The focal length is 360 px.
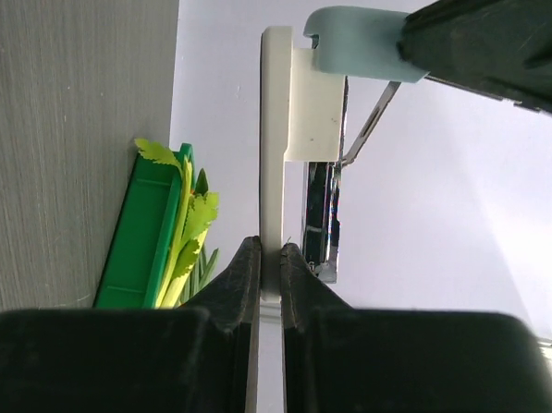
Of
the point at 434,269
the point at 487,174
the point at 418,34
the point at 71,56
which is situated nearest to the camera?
the point at 418,34

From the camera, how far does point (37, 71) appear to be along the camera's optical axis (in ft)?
0.72

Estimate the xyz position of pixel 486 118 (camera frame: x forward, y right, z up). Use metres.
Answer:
(0.599, 0.354, 0.147)

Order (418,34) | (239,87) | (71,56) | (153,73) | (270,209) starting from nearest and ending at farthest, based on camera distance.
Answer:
(418,34) < (270,209) < (71,56) < (153,73) < (239,87)

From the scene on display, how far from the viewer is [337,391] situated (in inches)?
1.34

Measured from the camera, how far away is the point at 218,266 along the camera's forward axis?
758mm

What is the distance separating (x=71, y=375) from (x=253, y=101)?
0.61m

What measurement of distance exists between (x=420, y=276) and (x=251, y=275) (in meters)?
0.74

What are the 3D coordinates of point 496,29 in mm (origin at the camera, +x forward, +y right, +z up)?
(94, 58, 47)

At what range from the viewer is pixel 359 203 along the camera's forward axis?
0.68m

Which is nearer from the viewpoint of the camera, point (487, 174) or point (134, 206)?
point (134, 206)

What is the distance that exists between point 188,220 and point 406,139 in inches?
15.94

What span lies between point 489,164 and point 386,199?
18.9 centimetres

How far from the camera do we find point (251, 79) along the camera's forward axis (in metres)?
0.59

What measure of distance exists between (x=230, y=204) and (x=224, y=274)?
598mm

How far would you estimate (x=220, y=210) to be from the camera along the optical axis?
2.291 feet

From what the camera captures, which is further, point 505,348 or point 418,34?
point 418,34

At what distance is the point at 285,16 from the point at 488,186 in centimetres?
46.8

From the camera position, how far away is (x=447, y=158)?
2.081ft

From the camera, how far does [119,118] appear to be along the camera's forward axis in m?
0.36

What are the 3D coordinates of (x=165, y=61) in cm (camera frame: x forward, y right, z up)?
(50.4, -15.4, 20.3)

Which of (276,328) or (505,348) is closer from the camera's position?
(505,348)

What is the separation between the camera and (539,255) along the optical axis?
731 mm
